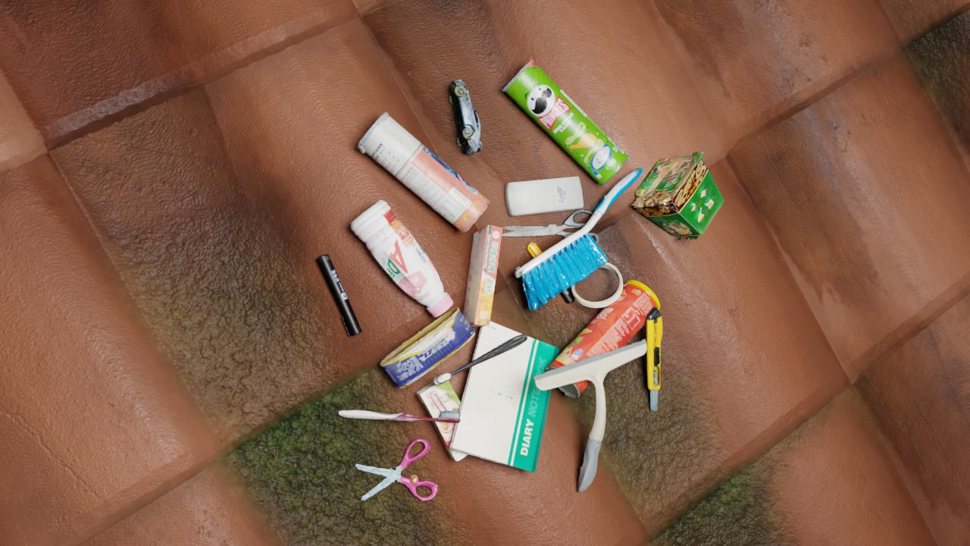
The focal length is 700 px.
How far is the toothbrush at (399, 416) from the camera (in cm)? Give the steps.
Edges: (338, 414), (459, 417)
Actual size parallel to the image plane ≈ 18.2 cm
Apparent size = sqrt((459 - 338)^2 + (417 - 414)^2) = 121 px
Distance = focal length * actual size / apparent size = 700 * 18.2 / 121 = 105.3 cm
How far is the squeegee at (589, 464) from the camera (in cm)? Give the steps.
Edges: (538, 374), (583, 491)
Actual size parallel to the image plane ≈ 19.8 cm
Apparent size = sqrt((583 - 538)^2 + (491 - 374)^2) = 125 px
Distance = focal length * actual size / apparent size = 700 * 19.8 / 125 = 110.9 cm
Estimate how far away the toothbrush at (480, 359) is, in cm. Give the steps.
Edges: (432, 384), (527, 336)
Actual size parallel to the image plane ≈ 16.5 cm
Apparent size = sqrt((527 - 432)^2 + (384 - 336)^2) = 106 px
Distance = focal length * actual size / apparent size = 700 * 16.5 / 106 = 109.0 cm
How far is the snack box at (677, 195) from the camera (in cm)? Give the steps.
Edges: (702, 152), (654, 223)
Actual size parallel to the image plane ≈ 14.9 cm
Apparent size = sqrt((702 - 654)^2 + (223 - 152)^2) = 86 px
Distance = focal length * actual size / apparent size = 700 * 14.9 / 86 = 121.3 cm
